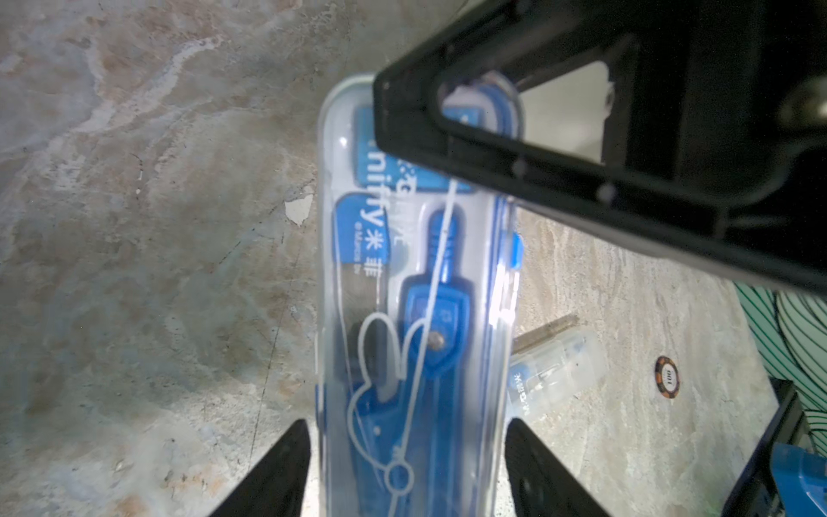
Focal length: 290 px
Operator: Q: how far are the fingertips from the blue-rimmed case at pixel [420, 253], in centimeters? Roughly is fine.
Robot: Approximately 6 cm.
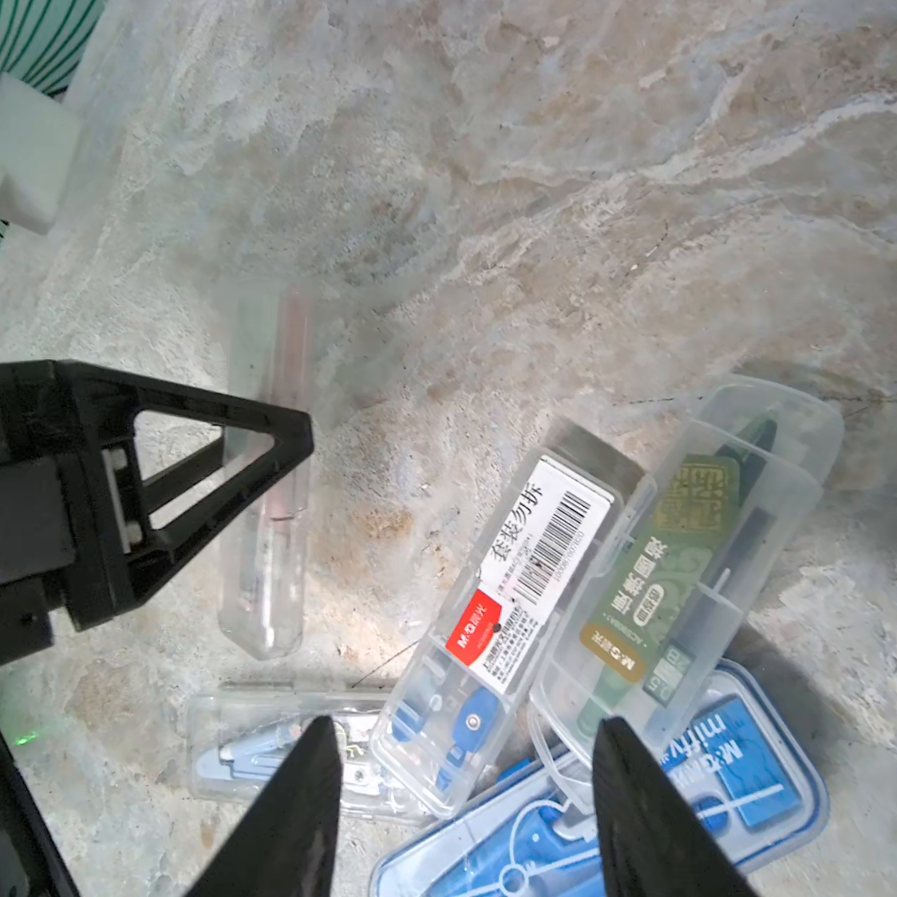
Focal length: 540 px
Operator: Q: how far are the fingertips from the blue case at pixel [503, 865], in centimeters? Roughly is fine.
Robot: Approximately 12 cm.
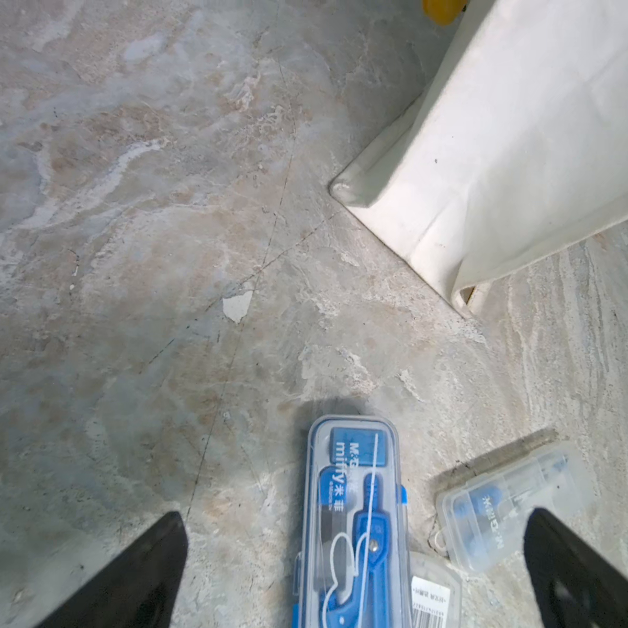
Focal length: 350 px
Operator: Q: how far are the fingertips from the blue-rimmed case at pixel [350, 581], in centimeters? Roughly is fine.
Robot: Approximately 9 cm.
